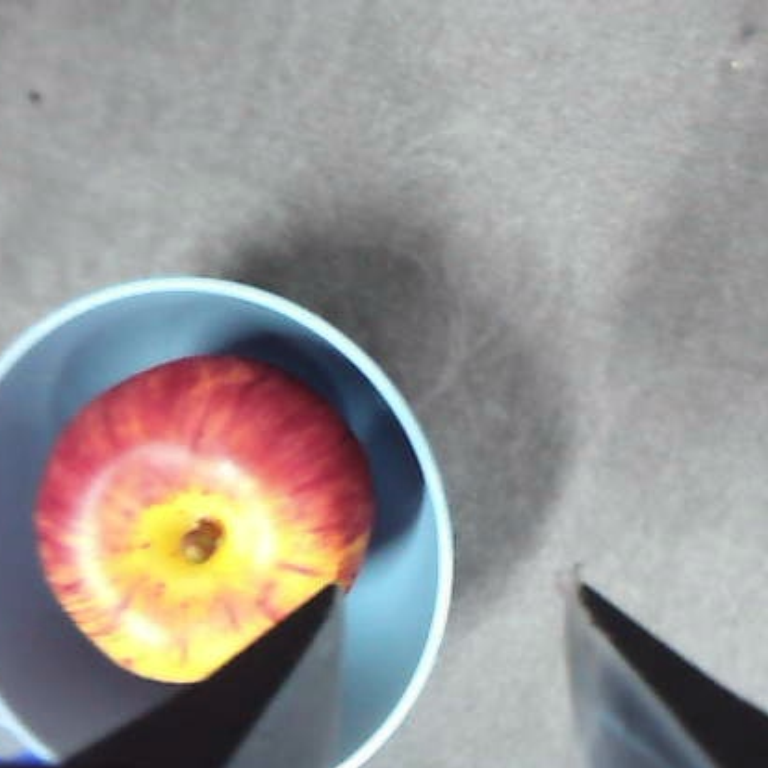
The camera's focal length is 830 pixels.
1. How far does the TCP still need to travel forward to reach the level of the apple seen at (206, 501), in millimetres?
About 58 mm.
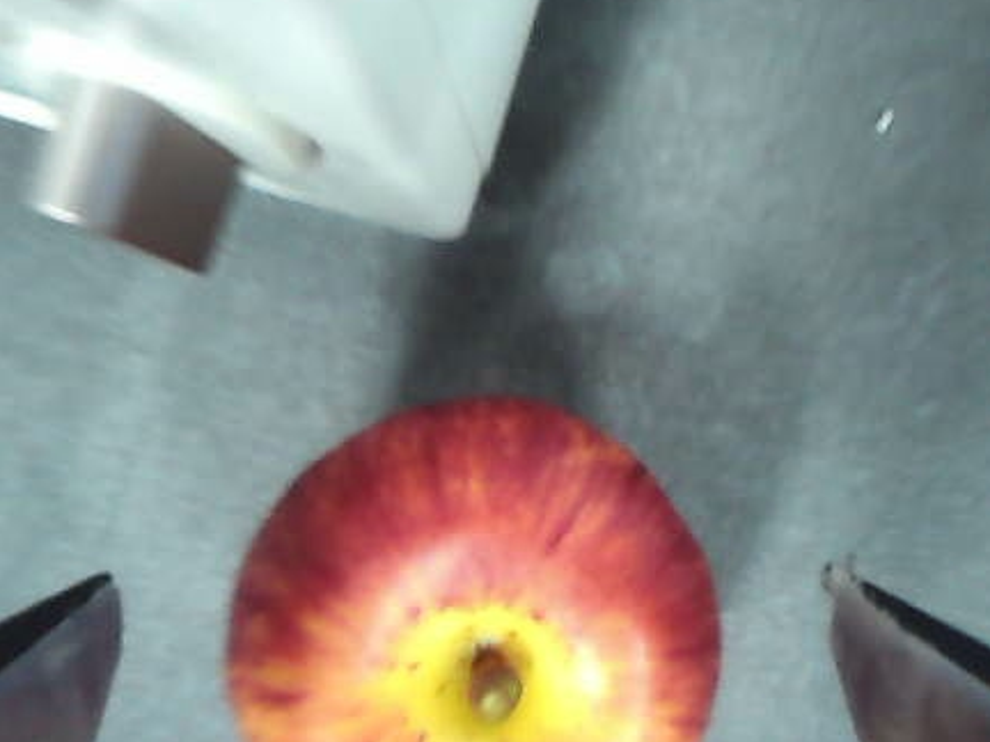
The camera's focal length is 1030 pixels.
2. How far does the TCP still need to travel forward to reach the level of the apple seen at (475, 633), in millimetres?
About 13 mm.
